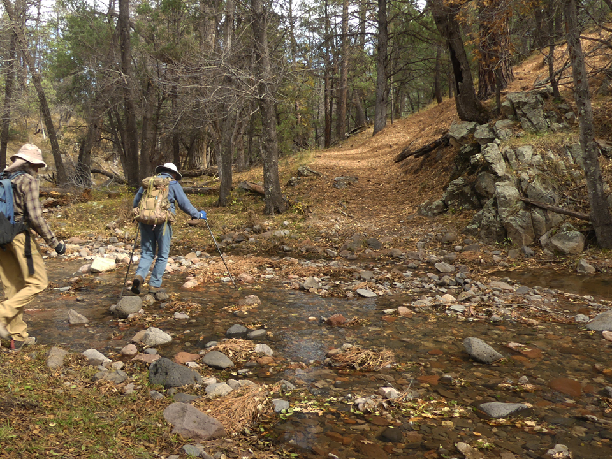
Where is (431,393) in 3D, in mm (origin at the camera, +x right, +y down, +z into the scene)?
(1092, 1437, 3896)

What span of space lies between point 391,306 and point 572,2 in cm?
633

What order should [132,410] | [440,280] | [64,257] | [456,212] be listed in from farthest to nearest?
[456,212] → [64,257] → [440,280] → [132,410]

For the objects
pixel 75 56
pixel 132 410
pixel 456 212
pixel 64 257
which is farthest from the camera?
pixel 75 56

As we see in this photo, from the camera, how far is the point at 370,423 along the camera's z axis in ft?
11.1

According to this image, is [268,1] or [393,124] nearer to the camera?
[268,1]

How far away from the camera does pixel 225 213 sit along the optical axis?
14.1 m

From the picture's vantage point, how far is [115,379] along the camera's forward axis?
369 centimetres

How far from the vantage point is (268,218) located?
510 inches

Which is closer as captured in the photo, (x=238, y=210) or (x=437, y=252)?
(x=437, y=252)

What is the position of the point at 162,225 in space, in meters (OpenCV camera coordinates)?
(-2.26, -0.07, 6.66)

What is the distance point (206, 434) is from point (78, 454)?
2.72 ft

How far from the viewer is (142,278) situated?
21.4ft

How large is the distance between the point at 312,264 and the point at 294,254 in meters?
1.22

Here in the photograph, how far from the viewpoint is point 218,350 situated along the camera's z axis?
459 centimetres

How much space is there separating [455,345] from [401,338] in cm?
59

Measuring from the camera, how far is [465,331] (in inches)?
216

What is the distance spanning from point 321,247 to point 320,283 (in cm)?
305

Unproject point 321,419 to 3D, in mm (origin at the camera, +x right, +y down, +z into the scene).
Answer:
(116, 1479, 3381)

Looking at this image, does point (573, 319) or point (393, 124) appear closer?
point (573, 319)

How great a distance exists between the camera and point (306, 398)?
3.71m

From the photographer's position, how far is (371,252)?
10086mm

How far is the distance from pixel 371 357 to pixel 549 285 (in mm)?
4487
